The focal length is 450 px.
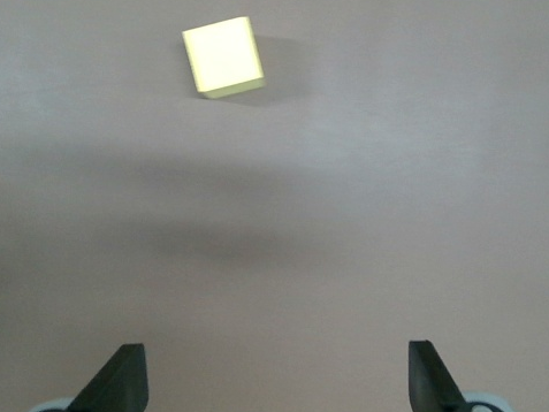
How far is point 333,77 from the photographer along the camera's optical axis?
1.583ft

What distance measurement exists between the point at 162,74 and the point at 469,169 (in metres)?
0.357

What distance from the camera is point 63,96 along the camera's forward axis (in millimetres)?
502

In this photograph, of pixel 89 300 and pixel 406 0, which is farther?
pixel 89 300

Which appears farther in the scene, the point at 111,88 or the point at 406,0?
the point at 111,88

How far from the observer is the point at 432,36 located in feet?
1.544

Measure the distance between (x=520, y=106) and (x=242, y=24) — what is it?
12.48 inches

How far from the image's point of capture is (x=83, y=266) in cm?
52.3

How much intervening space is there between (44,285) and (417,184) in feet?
1.438

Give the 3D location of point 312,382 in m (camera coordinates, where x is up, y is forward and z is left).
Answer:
(-0.206, 0.524, -0.045)

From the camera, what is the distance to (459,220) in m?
0.493

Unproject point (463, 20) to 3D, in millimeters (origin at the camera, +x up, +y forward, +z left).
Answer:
(205, 466, -208)

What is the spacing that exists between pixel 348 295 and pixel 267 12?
12.93 inches

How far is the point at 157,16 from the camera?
486 mm

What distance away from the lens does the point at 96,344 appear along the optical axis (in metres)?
0.533

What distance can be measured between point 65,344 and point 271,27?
43.0cm

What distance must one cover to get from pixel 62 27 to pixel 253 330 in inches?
15.68

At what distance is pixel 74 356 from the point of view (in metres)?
0.536

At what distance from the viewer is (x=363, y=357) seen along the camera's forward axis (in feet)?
1.698

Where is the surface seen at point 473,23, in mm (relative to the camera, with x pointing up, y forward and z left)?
(201, 466, -220)
